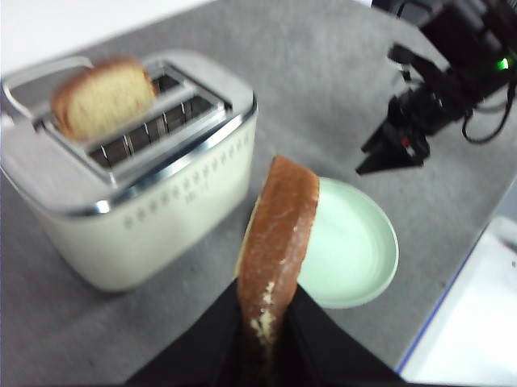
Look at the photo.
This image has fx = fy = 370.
**Width across the bread, please. Use centimeters. Tell me briefly.**
1.6 centimetres

**how long the bread in real life
Use centimeters. Tell me briefly.**
5.1 centimetres.

